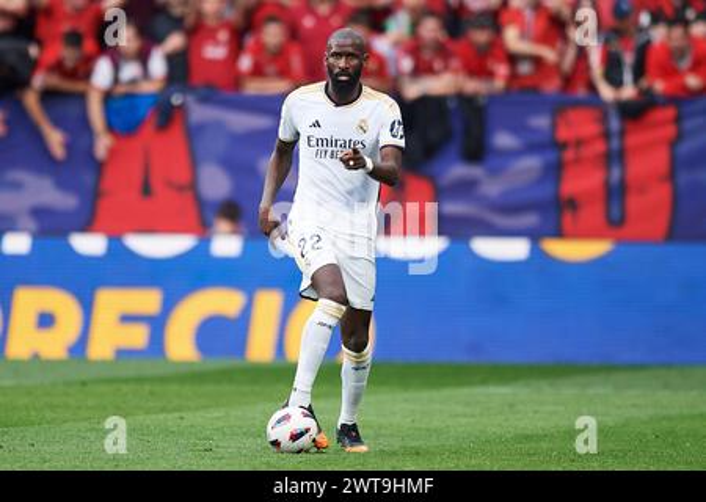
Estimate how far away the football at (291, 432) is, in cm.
1094.5
